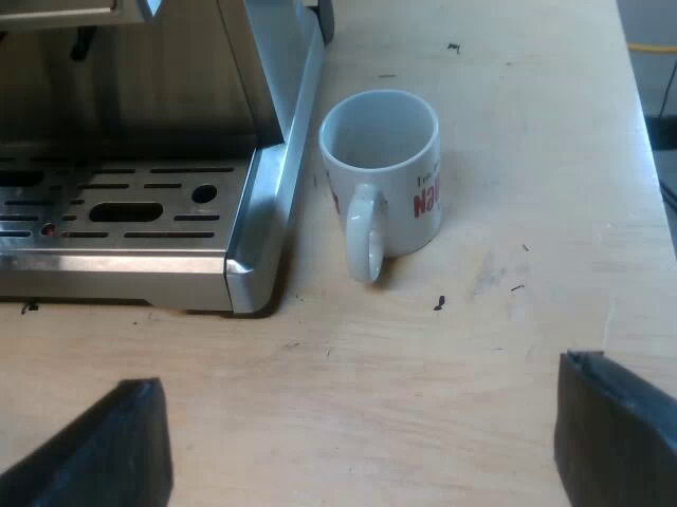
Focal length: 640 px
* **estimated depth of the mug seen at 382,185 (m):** 0.424
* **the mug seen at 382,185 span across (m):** 0.077
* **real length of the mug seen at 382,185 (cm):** 12.1
